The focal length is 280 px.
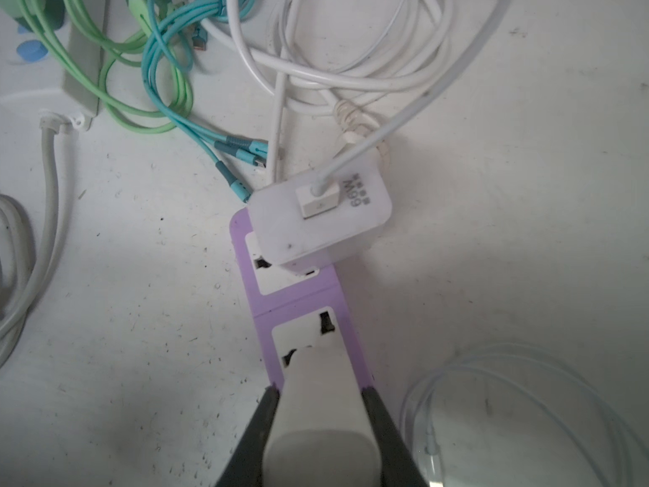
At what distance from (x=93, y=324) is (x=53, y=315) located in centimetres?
3.1

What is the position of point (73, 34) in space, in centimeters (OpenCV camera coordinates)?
(-18.2, -14.2, 20.0)

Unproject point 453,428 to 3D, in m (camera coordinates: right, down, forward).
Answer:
(0.071, 0.095, 0.158)

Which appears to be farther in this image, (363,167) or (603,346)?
(603,346)

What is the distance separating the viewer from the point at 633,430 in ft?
0.494

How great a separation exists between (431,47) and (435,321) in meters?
0.171

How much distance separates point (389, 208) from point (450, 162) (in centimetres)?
10.9

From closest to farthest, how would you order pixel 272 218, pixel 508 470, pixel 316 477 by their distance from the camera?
pixel 316 477 → pixel 272 218 → pixel 508 470

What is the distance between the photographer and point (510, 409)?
157mm

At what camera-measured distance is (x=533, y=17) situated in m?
0.199

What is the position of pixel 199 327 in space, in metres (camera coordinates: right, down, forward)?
(-0.080, 0.050, 0.180)

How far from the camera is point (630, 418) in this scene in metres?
0.152

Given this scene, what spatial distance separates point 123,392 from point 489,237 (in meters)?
0.245

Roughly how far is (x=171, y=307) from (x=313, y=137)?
0.143 metres

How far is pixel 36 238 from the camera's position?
0.201 m

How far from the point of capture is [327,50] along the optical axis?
0.209 metres

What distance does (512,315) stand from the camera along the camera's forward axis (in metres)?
0.165

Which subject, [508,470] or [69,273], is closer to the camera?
[508,470]

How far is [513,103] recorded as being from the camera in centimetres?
18.9

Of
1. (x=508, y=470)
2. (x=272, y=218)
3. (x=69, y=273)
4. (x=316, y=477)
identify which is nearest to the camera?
(x=316, y=477)

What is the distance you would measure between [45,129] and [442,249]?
0.287m

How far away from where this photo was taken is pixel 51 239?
192 millimetres

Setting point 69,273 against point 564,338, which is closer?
point 564,338
